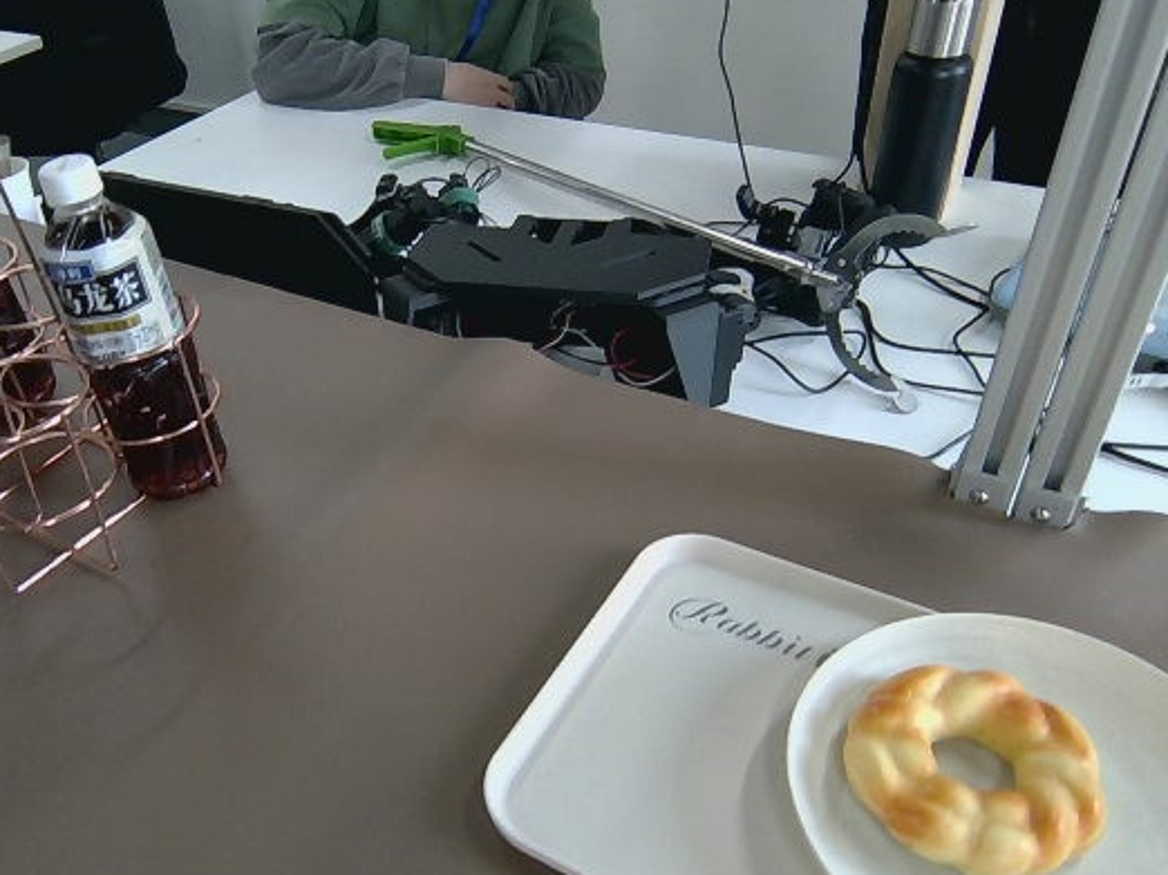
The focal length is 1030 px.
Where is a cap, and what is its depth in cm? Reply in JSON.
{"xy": [72, 180], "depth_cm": 54.5}
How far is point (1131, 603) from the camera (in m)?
0.539
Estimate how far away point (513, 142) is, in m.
1.365
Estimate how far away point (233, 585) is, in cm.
60.4
